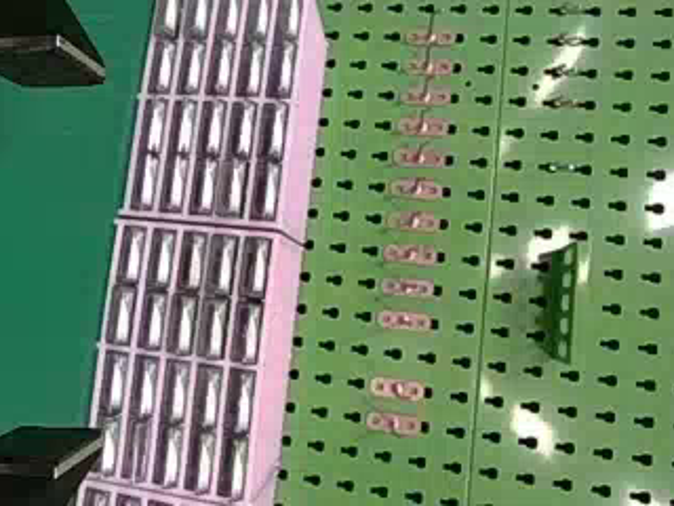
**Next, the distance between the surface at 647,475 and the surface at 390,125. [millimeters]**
613 mm

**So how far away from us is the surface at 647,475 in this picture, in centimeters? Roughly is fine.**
61 cm

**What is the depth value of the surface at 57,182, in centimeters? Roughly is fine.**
48 cm

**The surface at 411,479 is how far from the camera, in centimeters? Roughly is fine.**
65 cm

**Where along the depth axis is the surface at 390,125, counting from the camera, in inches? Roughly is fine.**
28 in

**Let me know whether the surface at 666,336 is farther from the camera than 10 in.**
Yes

